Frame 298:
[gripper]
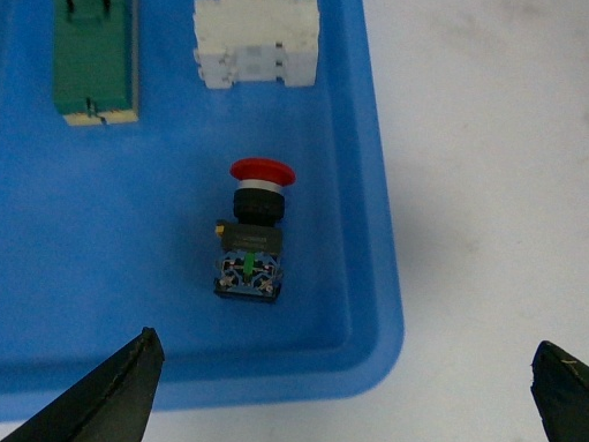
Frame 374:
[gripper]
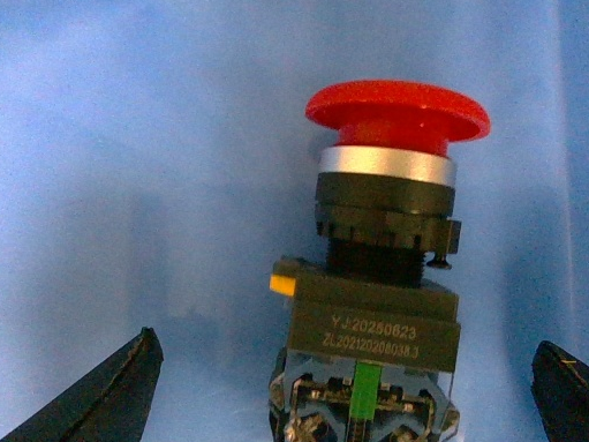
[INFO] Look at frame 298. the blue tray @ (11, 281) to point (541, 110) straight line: 13.7 inches
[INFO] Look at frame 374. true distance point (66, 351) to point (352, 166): 3.5 inches
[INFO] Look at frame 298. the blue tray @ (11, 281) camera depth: 10.1 inches
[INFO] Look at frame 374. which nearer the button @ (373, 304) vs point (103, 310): the button @ (373, 304)
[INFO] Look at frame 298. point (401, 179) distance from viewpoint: 11.5 inches
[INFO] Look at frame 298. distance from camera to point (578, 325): 10.5 inches
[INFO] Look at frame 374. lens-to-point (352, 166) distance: 3.5 inches
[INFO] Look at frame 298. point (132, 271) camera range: 10.3 inches
